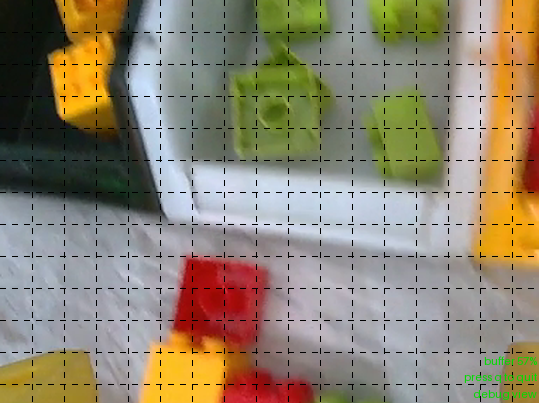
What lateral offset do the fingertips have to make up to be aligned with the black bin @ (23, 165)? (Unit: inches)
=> left by 4.7
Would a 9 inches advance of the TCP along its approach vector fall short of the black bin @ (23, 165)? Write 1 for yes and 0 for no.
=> 0
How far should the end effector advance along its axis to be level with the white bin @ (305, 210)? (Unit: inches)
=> 4.4
